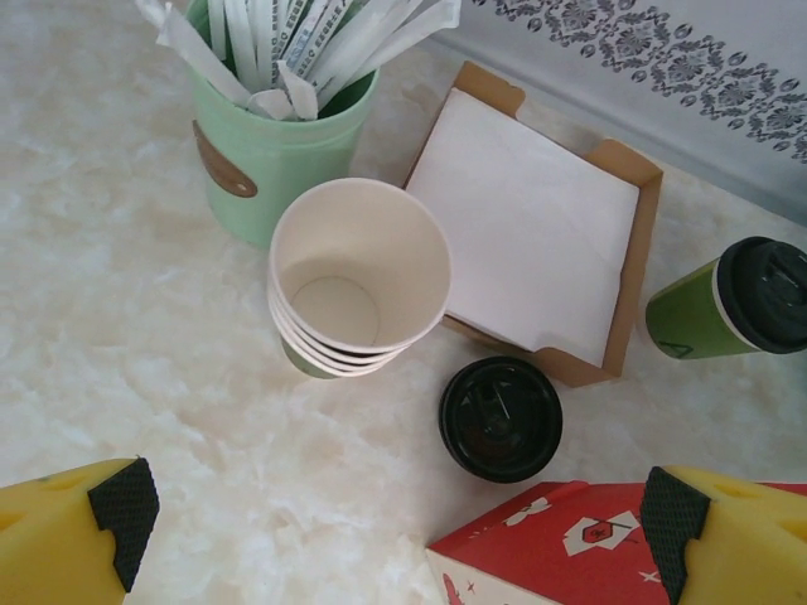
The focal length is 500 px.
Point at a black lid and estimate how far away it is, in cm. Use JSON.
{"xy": [499, 406], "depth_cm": 37.4}
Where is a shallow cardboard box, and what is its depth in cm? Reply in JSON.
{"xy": [497, 93], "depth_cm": 43.8}
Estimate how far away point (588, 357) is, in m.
0.396
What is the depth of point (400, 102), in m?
0.462
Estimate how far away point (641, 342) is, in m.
0.452
